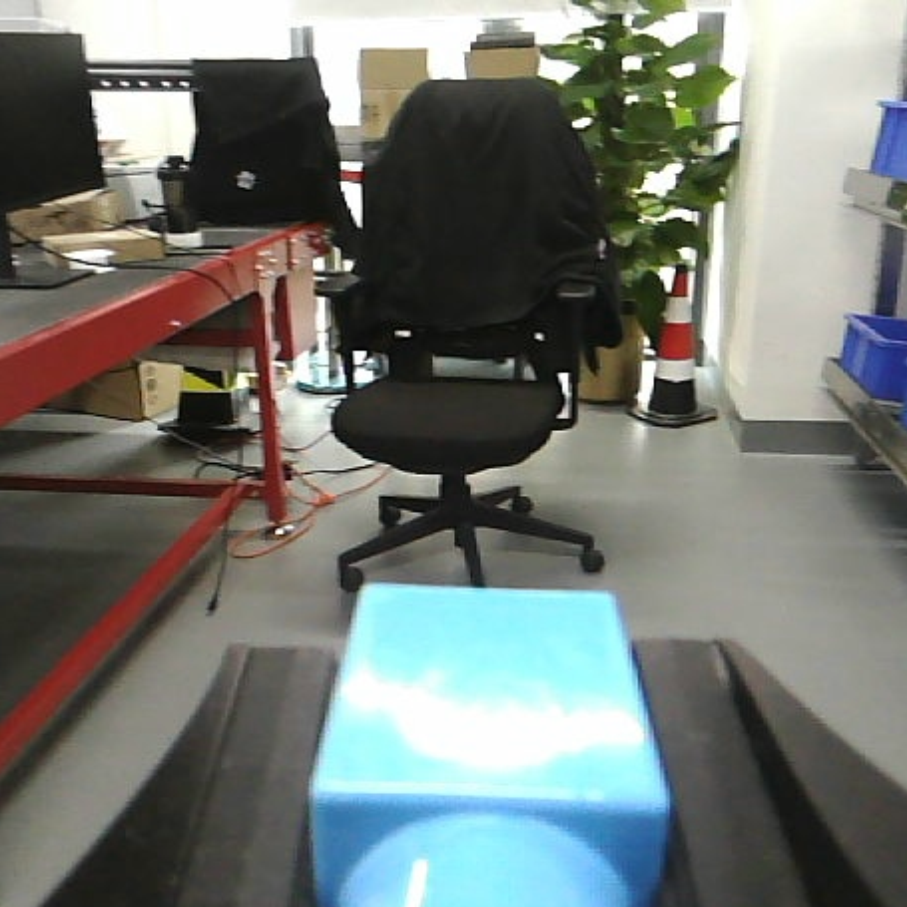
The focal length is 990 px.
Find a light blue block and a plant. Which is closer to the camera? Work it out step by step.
Light blue block: pixel (493, 750), depth ≈ 8.2 cm
Plant: pixel (638, 100), depth ≈ 302.4 cm
Comparison: 8.2 < 302.4
Closer: light blue block
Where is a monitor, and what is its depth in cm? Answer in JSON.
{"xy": [6, 122], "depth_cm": 177.4}
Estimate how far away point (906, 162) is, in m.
2.125
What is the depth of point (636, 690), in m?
0.093
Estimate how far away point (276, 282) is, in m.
2.407
